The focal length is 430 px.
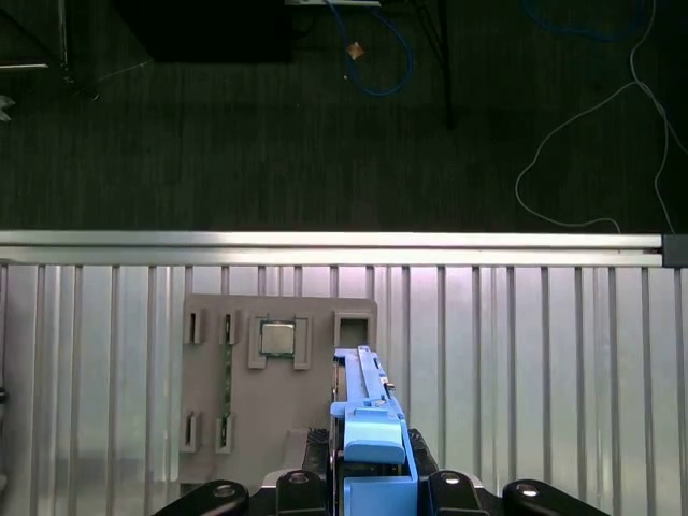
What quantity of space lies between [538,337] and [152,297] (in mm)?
431

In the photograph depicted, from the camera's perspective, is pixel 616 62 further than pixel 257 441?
Yes

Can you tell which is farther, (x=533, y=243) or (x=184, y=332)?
(x=533, y=243)

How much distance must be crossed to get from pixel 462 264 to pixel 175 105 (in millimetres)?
1136

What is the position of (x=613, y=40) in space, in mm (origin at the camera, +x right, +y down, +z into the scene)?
(872, -720, 1361)

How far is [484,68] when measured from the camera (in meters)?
1.330

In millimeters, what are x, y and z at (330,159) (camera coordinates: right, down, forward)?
(-41, -314, 1295)

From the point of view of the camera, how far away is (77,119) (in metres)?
1.267

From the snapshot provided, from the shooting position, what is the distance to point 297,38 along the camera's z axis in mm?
1304

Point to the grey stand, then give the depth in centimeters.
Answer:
(269,387), 45.1 centimeters

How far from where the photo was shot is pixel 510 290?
47.9 cm

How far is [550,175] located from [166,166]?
1.186m

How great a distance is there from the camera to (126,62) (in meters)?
1.280

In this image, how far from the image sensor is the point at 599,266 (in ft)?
1.588

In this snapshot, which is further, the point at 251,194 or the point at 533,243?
the point at 251,194

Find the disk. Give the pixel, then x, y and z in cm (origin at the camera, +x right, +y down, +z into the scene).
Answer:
(371,430), at (0.8, 4.6, 11.7)

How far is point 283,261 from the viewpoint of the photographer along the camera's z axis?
1.532ft

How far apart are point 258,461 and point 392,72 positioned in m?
1.203

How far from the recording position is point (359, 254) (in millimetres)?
472
